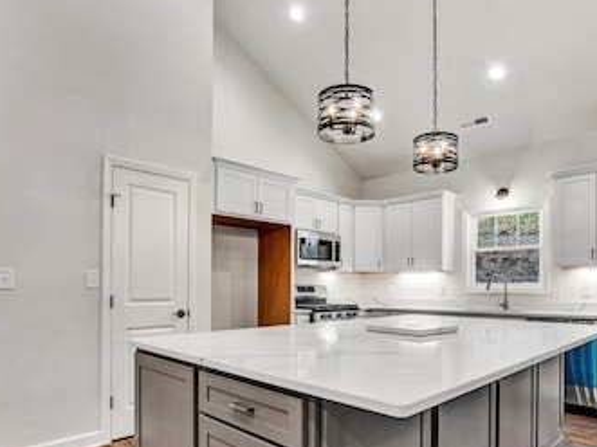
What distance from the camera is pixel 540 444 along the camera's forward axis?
2.40m

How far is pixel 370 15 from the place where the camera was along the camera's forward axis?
442cm

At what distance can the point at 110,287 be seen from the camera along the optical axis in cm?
331

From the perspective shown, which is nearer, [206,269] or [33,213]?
[33,213]

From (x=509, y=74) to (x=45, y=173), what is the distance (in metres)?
3.95

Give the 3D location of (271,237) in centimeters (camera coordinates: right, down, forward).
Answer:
(-28, 19, 515)

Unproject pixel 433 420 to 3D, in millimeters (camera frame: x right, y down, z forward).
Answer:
(496, 723, 1547)

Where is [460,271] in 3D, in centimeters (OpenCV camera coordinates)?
(197, 60, 532)

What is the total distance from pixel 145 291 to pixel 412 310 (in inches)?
127

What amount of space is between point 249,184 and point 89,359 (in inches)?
81.9

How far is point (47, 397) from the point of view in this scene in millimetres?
2944

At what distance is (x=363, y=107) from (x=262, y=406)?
4.69ft

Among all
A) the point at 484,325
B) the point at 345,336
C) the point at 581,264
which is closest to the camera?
the point at 345,336

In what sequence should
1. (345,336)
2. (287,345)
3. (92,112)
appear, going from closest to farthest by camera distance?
(287,345)
(345,336)
(92,112)

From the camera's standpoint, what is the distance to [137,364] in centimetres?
202

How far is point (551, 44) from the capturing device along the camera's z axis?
3.95 metres

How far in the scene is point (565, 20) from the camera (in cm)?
374

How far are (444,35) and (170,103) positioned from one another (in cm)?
248

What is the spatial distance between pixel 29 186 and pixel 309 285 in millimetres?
3244

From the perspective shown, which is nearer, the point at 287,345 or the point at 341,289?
the point at 287,345

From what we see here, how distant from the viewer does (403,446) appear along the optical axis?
4.60 ft

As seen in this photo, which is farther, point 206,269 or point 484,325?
point 206,269

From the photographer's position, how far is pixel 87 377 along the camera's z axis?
312 cm
